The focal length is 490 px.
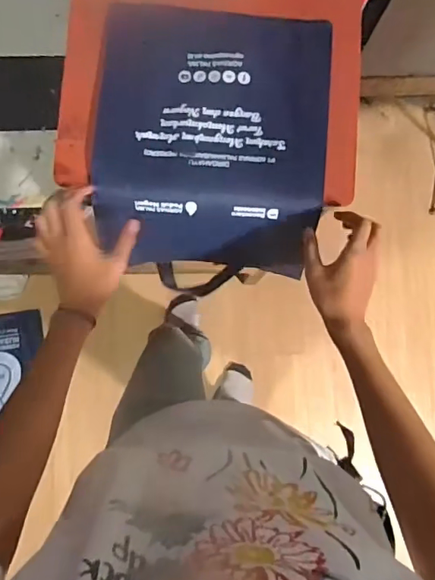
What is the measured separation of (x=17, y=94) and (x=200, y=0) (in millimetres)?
343

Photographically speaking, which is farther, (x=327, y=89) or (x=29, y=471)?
(x=327, y=89)

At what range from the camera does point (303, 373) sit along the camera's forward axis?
1548mm

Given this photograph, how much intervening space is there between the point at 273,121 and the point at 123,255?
26.2cm

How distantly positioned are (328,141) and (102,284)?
342mm

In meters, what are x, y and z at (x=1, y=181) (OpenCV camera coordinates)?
(-0.346, -0.175, 0.788)

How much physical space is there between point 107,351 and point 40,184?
97.1 cm

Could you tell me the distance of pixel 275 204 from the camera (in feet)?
2.079

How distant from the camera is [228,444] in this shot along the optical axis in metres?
0.545

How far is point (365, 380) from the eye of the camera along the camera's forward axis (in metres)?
0.547

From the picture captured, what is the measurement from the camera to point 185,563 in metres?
0.337

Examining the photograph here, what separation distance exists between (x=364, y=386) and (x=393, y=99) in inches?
56.42

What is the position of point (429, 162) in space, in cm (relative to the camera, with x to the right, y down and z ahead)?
(72.9, -44.1, 166.8)

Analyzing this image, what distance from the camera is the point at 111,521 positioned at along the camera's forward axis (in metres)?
0.364

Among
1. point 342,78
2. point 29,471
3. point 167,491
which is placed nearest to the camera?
point 167,491

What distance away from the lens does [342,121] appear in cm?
63.5

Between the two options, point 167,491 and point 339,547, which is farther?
point 167,491

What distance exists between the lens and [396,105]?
1.682 m

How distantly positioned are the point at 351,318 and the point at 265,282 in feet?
3.295

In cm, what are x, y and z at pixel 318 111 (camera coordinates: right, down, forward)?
(13.2, -23.4, 63.4)

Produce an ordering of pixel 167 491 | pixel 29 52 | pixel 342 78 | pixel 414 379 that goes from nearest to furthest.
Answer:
pixel 167 491 → pixel 342 78 → pixel 29 52 → pixel 414 379

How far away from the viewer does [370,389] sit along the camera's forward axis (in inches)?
21.36

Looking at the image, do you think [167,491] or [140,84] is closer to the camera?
[167,491]
